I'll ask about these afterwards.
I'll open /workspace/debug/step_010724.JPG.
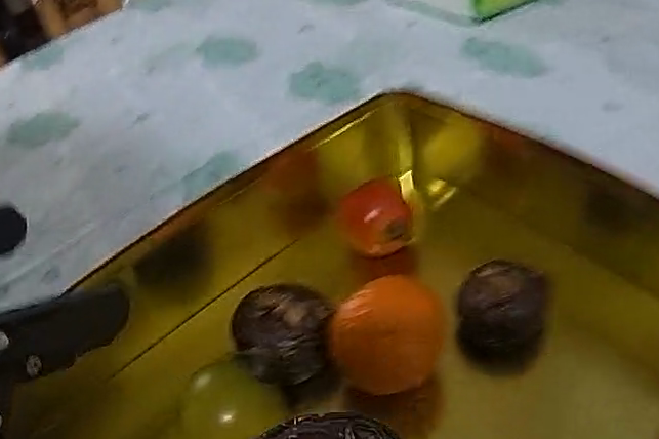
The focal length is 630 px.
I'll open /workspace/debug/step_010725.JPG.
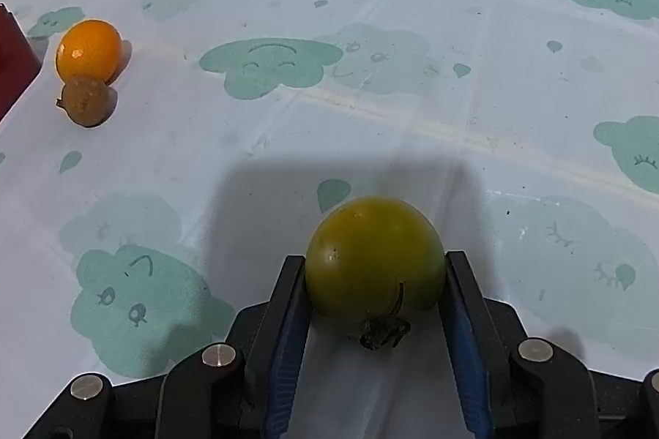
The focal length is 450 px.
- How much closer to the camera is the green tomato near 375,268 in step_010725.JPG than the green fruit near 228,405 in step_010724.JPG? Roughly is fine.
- 0.09 m.
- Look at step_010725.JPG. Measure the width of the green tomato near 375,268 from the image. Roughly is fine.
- 0.03 m.
